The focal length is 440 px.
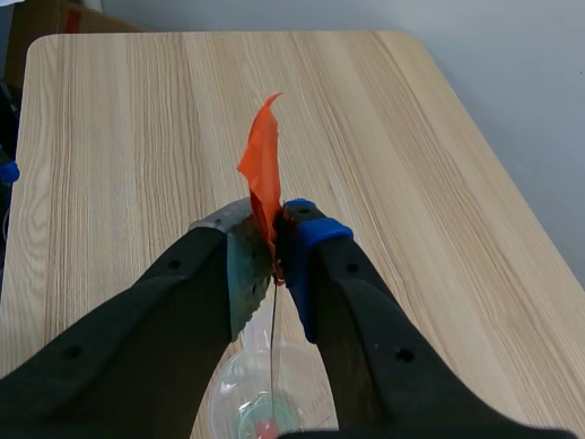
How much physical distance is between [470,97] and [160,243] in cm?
62.2

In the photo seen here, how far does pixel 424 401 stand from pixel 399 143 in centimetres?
56.4

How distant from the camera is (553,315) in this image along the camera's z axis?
18.66 inches

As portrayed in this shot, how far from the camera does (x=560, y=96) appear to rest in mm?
727

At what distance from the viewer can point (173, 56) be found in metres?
0.625

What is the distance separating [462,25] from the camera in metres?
0.706

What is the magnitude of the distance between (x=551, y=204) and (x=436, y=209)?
510mm

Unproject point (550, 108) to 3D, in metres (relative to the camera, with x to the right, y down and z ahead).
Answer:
(0.459, -0.197, 0.749)

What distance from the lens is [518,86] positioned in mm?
743

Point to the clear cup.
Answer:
(227, 412)

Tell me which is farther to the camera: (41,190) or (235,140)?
(235,140)

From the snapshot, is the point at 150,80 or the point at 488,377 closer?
the point at 488,377

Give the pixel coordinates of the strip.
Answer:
[261, 163]

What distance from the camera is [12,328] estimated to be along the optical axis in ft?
1.306

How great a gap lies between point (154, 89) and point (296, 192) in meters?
0.240

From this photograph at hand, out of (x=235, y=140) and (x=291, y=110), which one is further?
(x=291, y=110)

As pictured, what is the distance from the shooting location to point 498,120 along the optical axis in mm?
804

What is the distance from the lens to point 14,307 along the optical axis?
16.06 inches

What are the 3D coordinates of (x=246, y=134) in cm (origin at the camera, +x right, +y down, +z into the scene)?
(-5.8, -10.8, 56.5)
